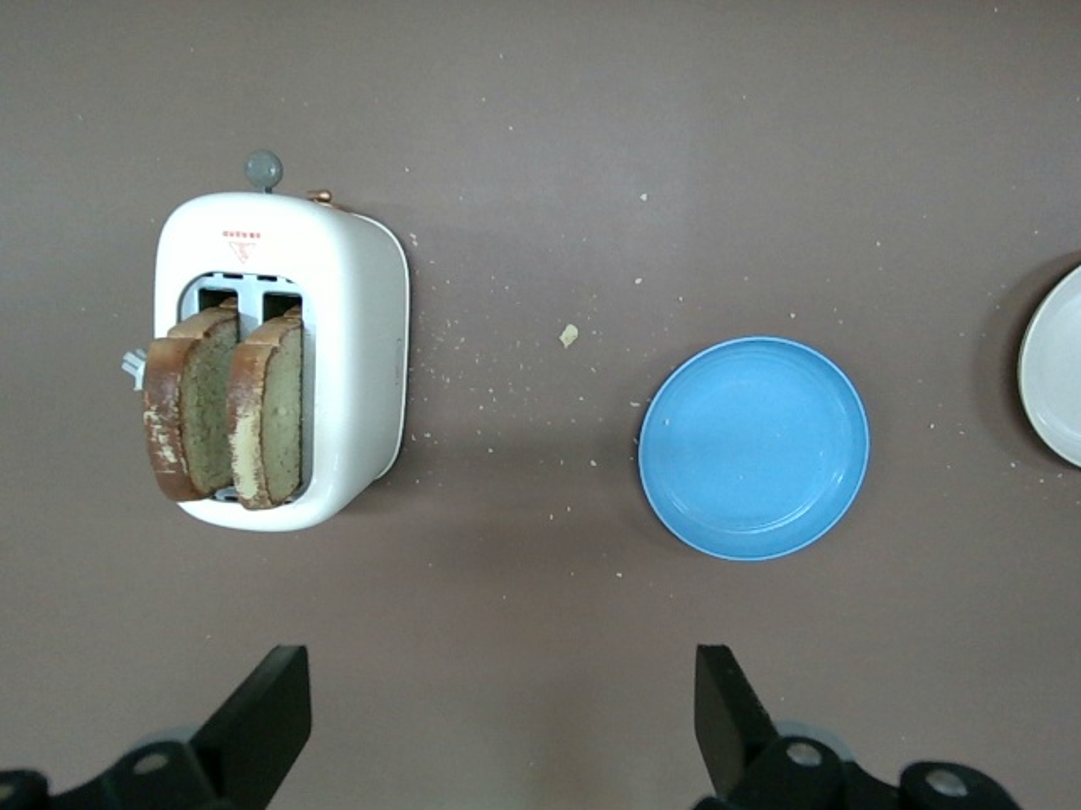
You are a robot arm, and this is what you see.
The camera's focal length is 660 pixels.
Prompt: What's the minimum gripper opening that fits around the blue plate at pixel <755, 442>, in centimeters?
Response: 19.8 centimeters, roughly.

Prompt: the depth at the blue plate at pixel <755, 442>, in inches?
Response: The depth is 22.8 inches.

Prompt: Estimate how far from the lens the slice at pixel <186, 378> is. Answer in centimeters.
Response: It's about 35.7 centimeters away.

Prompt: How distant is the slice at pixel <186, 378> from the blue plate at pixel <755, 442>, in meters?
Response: Just about 0.445 meters.

